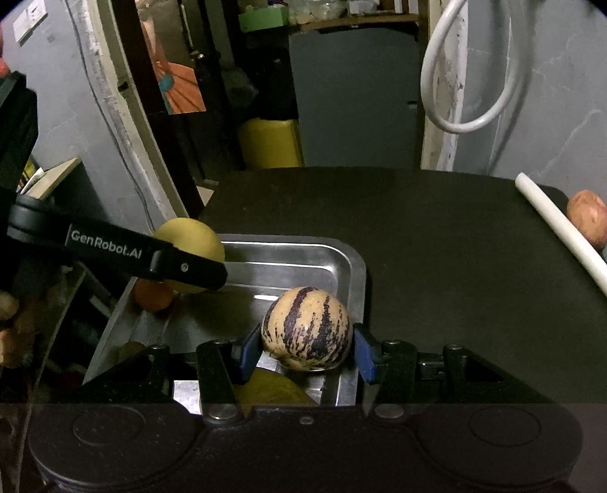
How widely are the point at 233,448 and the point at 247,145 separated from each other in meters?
1.599

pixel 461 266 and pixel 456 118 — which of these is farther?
pixel 456 118

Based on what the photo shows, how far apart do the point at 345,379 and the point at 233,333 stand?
90 mm

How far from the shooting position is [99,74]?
41.7cm

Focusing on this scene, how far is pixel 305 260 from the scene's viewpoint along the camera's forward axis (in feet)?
0.753

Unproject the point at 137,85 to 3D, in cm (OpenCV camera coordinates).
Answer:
(-42.6, -44.4, 51.3)

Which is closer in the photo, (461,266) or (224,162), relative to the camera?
(461,266)

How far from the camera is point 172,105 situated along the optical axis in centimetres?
125.4

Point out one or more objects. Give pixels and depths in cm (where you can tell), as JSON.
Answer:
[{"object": "dark tabletop", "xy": [436, 247], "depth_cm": 23.1}, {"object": "reddish fruit", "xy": [588, 216]}, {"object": "yellow fruit", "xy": [273, 391], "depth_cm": 12.3}, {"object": "white stick", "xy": [562, 228]}, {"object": "orange fruit", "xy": [154, 296], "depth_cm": 20.1}]

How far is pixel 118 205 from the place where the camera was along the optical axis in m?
0.731

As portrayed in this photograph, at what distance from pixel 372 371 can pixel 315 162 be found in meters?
1.007

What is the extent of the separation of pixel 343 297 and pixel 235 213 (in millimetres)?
156

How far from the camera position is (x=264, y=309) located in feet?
0.688

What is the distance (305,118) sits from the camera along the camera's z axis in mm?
877

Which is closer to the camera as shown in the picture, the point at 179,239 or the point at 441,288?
the point at 179,239

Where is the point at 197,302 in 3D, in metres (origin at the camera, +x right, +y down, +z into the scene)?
(-0.091, 0.034, 0.221)

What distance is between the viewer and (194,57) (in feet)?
3.149

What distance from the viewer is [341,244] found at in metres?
0.223
